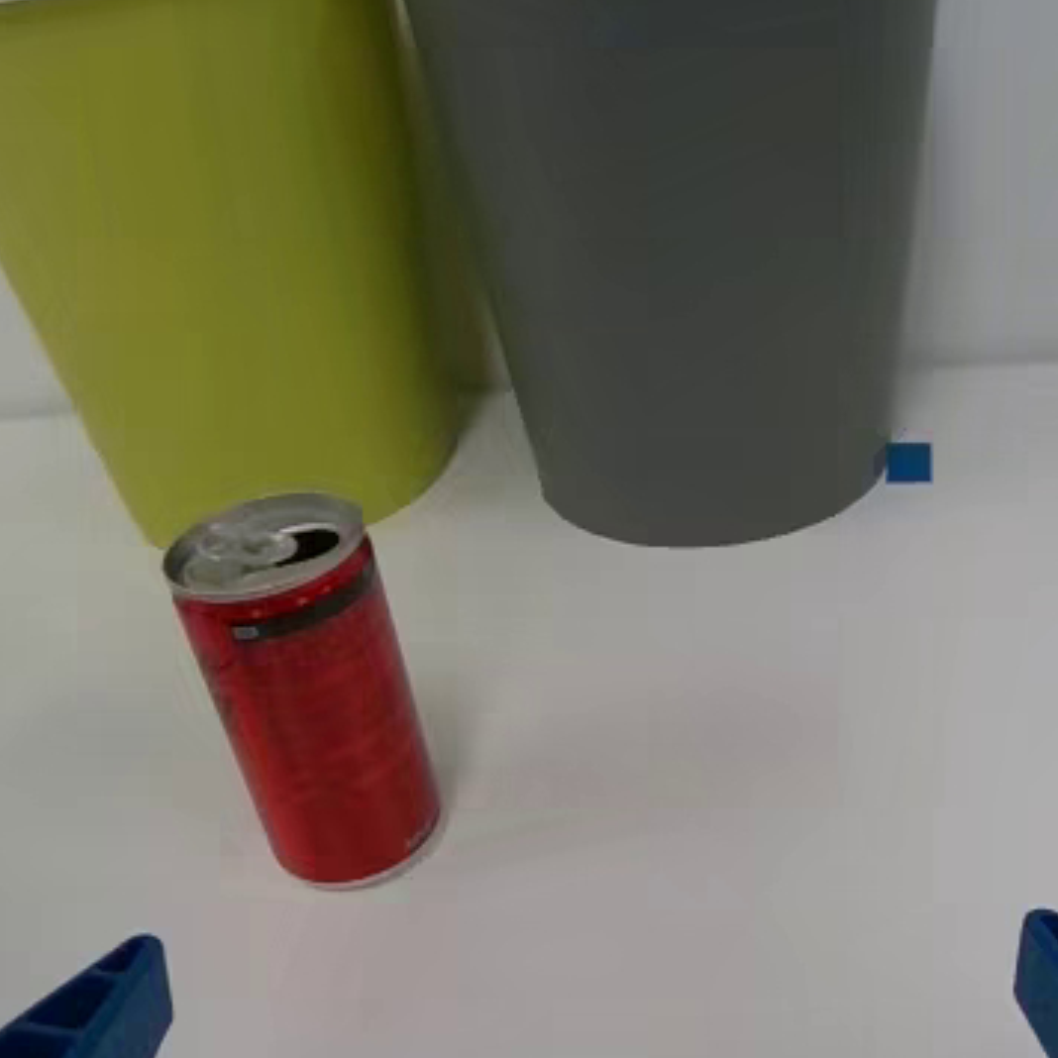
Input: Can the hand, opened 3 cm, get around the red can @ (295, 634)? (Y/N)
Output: N
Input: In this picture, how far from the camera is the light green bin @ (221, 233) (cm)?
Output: 43 cm
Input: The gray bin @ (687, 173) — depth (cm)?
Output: 38 cm
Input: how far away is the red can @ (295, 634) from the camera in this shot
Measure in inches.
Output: 11 in
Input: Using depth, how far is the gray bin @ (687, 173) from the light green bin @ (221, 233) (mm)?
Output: 176 mm
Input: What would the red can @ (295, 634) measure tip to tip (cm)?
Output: 11 cm
